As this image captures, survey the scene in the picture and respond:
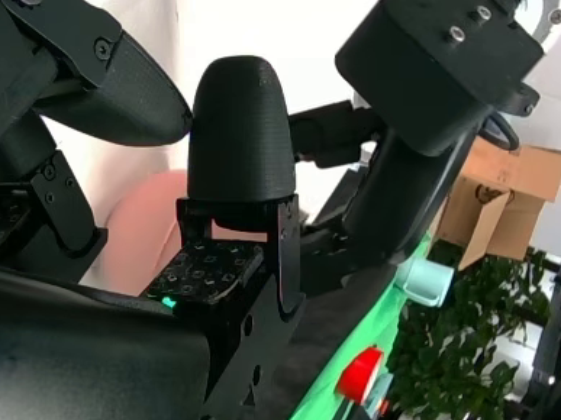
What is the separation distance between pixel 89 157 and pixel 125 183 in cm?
4.9

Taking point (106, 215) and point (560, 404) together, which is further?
point (560, 404)

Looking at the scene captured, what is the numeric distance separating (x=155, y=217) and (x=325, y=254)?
0.363ft

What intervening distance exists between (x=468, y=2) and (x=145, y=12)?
198mm

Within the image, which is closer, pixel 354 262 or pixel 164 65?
pixel 354 262

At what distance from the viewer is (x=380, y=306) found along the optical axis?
1026 millimetres

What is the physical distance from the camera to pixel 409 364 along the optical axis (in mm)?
3355

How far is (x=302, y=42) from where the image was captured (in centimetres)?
55.7

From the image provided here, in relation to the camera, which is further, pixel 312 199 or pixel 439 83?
pixel 312 199

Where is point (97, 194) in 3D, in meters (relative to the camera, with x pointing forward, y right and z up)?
(0.347, -0.114, 0.009)

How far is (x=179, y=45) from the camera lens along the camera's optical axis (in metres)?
0.369

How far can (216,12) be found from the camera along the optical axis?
0.399 m

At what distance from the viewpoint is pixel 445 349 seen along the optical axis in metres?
3.438

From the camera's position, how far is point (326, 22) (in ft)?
1.958

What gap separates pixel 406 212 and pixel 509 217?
1.870 m

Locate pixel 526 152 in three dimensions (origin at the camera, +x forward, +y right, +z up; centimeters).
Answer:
(203.2, 83.6, 19.6)

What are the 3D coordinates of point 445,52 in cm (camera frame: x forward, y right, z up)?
(17.8, 5.0, 4.8)

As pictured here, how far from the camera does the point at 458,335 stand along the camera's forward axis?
11.366 ft

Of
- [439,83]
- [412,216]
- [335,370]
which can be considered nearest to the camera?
[439,83]

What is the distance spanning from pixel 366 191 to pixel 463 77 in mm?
128

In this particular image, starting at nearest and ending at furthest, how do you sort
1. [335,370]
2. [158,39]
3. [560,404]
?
[158,39], [335,370], [560,404]

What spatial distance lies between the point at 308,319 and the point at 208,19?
2.123 feet

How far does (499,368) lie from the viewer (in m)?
3.441
